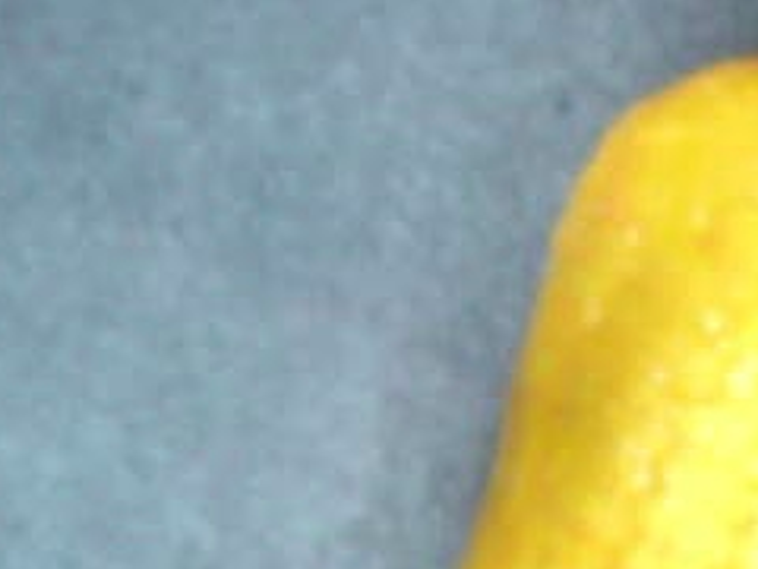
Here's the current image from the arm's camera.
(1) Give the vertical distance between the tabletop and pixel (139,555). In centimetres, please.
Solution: 0.0cm
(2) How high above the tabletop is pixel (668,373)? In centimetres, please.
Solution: 3.6cm
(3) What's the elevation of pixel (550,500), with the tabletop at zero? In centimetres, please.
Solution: 3.2cm
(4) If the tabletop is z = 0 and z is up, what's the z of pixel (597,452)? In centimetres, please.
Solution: 3.4cm
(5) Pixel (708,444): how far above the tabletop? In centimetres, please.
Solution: 3.6cm
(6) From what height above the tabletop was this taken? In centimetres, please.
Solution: 15.9cm
